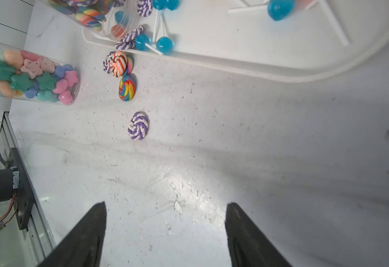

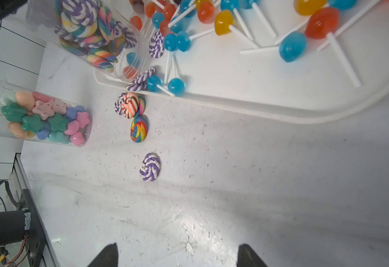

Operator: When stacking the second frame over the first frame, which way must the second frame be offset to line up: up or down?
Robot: Up
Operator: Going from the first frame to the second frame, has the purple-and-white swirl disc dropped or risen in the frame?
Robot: Dropped
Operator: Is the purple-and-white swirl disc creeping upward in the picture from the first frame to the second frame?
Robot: No
